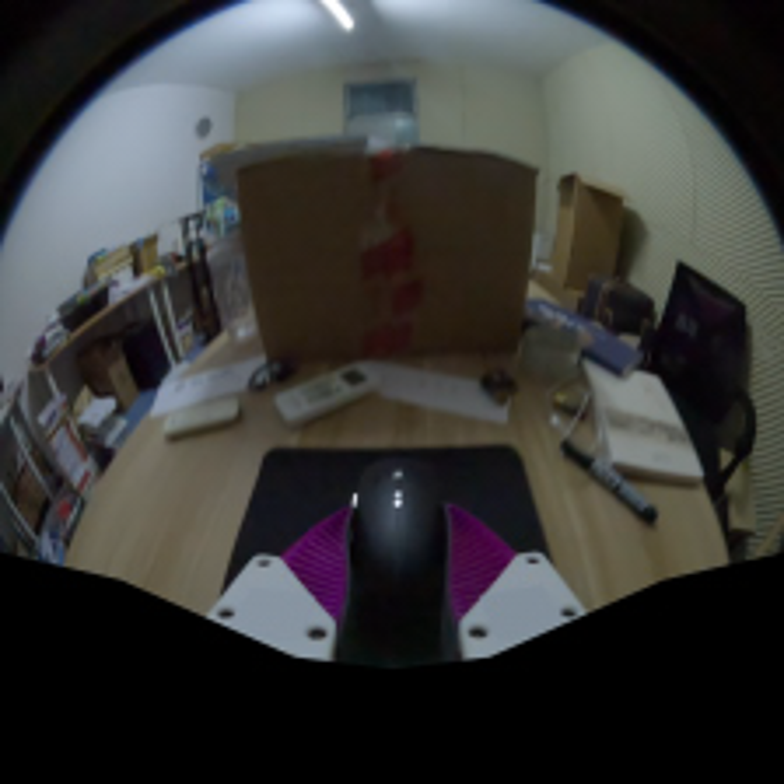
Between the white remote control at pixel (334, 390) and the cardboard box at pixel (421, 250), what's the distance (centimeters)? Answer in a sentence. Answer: A string stretched from the white remote control at pixel (334, 390) to the cardboard box at pixel (421, 250) would measure 21.3 cm.
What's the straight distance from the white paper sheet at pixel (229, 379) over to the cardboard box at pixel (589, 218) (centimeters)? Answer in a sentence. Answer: The Euclidean distance from the white paper sheet at pixel (229, 379) to the cardboard box at pixel (589, 218) measures 205.3 cm.
